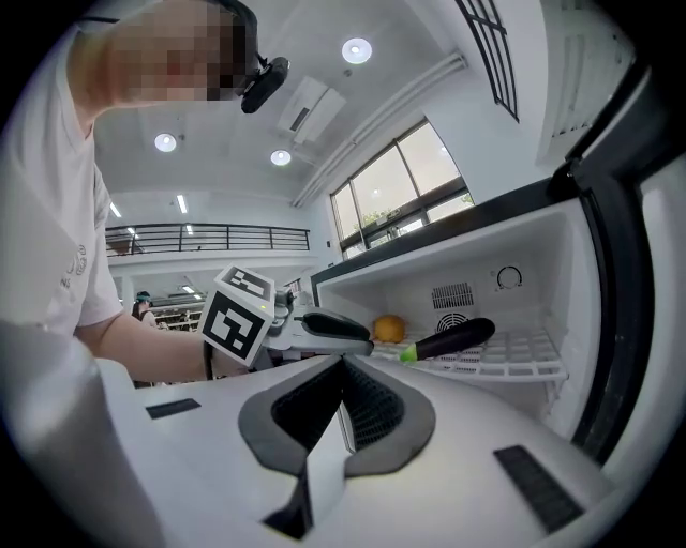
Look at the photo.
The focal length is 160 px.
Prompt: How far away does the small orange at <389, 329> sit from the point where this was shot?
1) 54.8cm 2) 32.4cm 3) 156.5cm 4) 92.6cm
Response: 2)

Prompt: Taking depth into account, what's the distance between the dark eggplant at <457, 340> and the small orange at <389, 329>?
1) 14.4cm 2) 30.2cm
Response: 1)

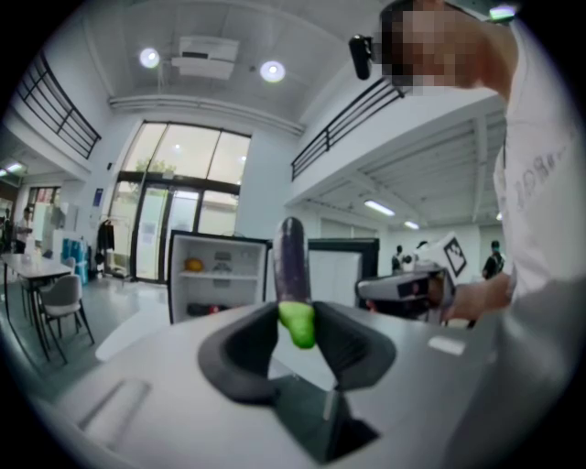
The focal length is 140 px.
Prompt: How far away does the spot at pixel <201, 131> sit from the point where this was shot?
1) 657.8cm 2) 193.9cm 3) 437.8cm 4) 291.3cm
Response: 4)

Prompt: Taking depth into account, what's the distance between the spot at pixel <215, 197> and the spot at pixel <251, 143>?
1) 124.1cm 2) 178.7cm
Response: 2)

